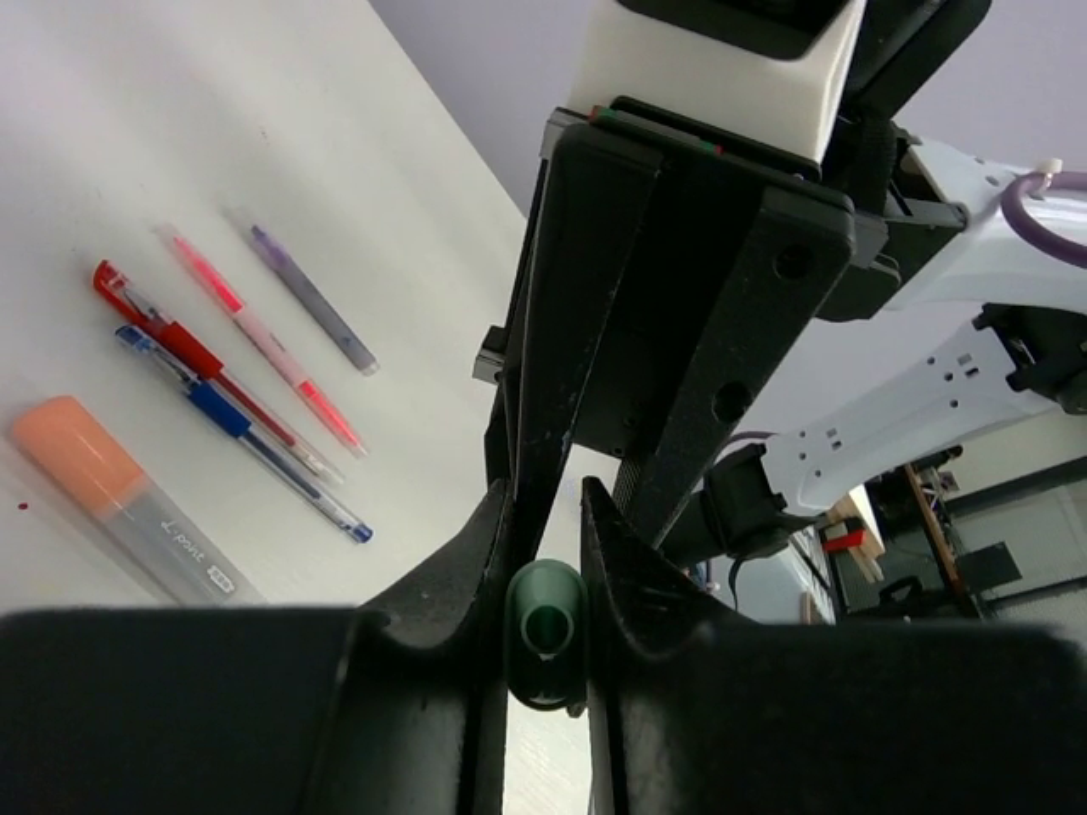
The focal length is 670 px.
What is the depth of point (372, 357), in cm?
40.9
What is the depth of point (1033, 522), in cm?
317.7
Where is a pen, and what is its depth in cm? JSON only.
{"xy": [197, 391], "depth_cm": 30.1}
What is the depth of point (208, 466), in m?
0.298
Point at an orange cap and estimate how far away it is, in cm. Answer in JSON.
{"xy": [58, 433], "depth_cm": 23.7}
